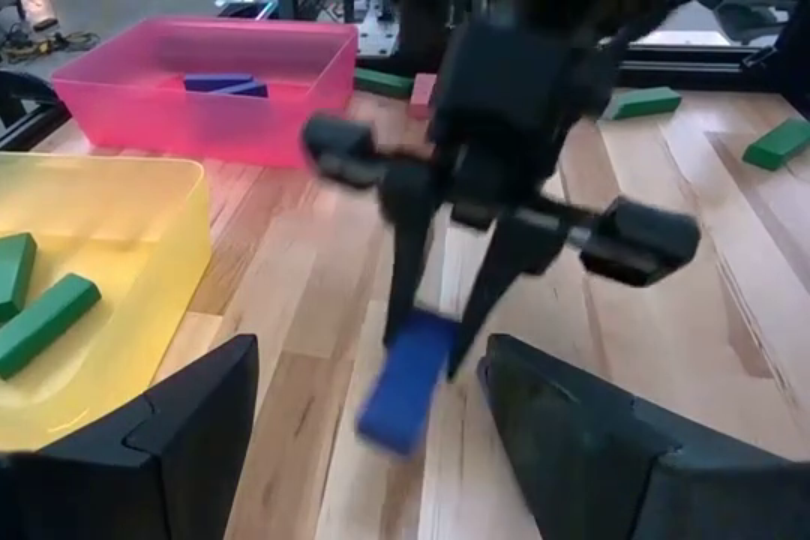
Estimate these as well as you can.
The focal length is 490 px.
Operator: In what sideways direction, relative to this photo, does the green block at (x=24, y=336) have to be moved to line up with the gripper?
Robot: Right.
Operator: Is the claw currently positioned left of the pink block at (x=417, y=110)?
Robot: Yes.
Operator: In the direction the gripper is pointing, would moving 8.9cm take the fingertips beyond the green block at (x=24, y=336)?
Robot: No.
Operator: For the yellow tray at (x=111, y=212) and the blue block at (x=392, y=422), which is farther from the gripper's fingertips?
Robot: The yellow tray.
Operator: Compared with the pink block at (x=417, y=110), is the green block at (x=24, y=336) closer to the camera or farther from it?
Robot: Closer.
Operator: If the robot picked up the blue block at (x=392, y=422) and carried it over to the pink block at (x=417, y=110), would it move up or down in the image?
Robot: Up.
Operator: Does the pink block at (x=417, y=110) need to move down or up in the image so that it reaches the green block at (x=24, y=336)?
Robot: Down.
